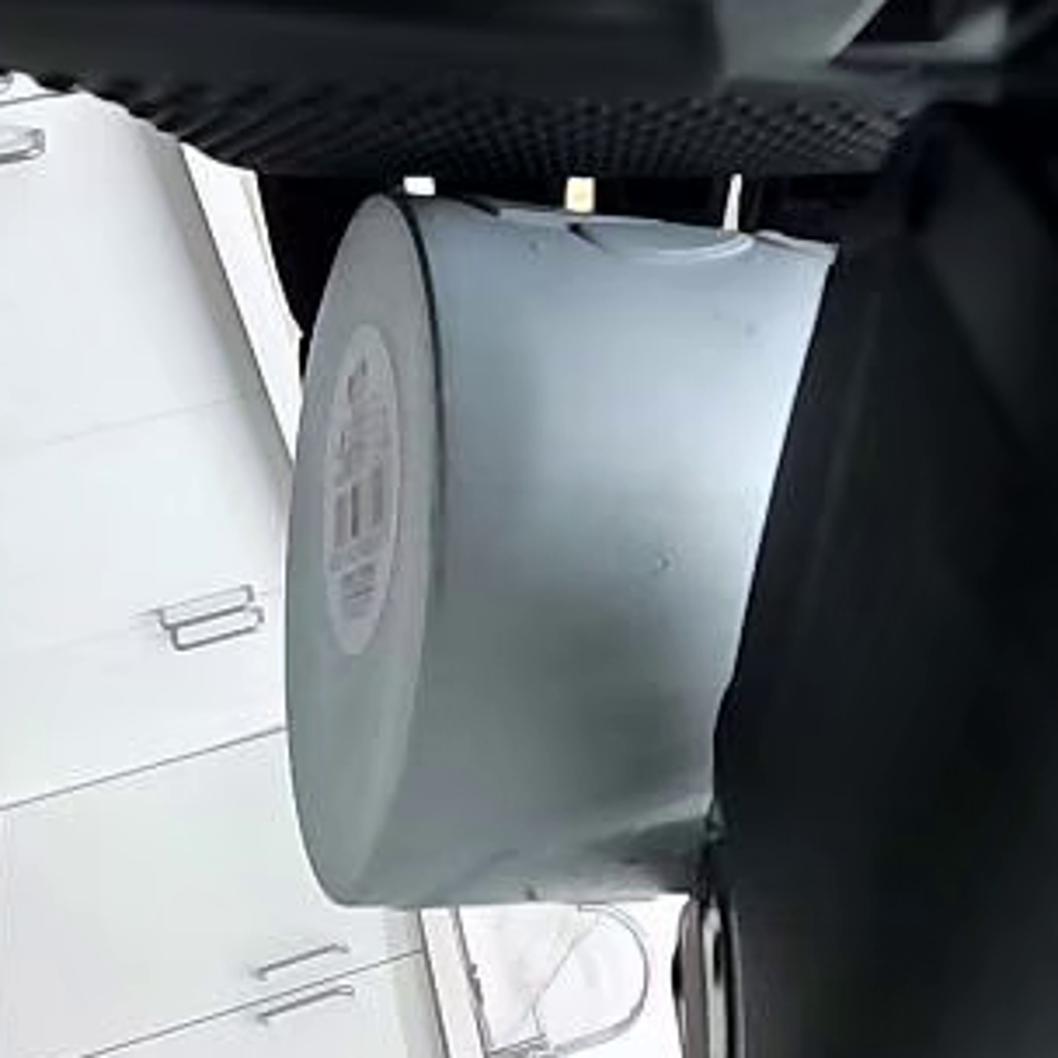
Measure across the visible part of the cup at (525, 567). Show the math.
Actual size ≈ 6.3 cm
Edge pixels: (469, 907), (584, 220)
Size in pixels = √((584 − 469)² + (907 − 220)²) = 697 px
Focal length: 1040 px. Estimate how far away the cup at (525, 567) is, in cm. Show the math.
Distance = focal length × actual size / size in pixels = 1040 × 6.3 / 697 = 9.4 cm
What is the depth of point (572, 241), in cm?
9.5
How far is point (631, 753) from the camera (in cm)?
8.8
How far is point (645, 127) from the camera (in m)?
0.076
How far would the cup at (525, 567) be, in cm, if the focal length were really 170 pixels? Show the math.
Distance = focal length × actual size / size in pixels = 170 × 6.3 / 697 = 1.5 cm
